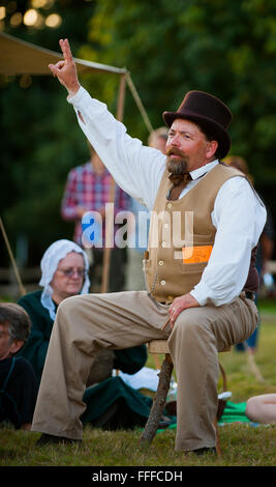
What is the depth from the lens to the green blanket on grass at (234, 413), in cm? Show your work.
Opposite edges: (219, 421), (250, 421)
Real span across the line of sight ≈ 18.8 cm
Span in the image = 250 - 219 = 31 px
Focal length ≈ 1620 px
Distance = focal length · real span / span in the image = 1620 · 18.8 / 31 = 982.5 cm
